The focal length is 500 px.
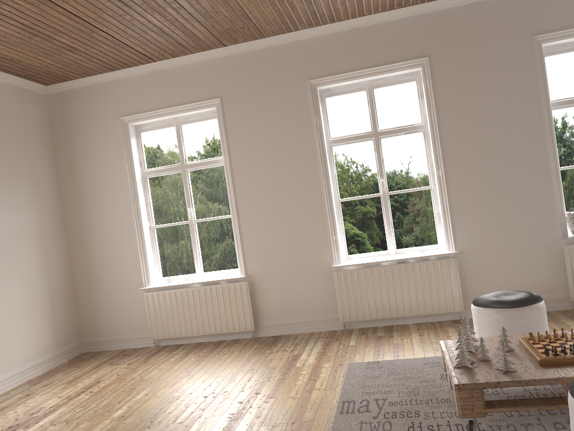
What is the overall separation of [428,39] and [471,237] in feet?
6.51

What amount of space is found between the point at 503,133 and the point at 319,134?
1785 mm

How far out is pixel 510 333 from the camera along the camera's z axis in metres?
3.52

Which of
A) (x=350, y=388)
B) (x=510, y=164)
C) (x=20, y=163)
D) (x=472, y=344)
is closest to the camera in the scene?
(x=472, y=344)

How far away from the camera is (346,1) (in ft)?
14.8

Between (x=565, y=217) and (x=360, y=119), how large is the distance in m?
2.21

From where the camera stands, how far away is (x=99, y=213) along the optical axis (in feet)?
18.6

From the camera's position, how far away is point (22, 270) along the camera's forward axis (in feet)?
16.5

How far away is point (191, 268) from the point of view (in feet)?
18.7

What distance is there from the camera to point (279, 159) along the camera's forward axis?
17.2ft

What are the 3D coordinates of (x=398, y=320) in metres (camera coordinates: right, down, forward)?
(1.13, 1.06, 5.02)

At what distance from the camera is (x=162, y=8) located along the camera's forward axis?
4.11 m

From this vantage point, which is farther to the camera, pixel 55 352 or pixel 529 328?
pixel 55 352

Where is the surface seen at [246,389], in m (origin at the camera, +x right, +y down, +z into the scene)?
(-0.30, 1.31, 3.75)

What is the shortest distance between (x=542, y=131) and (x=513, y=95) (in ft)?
1.43

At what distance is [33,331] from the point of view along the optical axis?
507cm

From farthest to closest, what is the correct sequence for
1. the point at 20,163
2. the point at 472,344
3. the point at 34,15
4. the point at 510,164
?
the point at 20,163, the point at 510,164, the point at 34,15, the point at 472,344

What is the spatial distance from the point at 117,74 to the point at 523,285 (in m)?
4.78

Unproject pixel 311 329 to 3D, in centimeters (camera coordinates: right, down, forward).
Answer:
(26, 119, 521)

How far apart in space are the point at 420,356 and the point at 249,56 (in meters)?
3.41

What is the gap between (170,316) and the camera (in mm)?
5462

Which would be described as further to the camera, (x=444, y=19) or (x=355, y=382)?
(x=444, y=19)
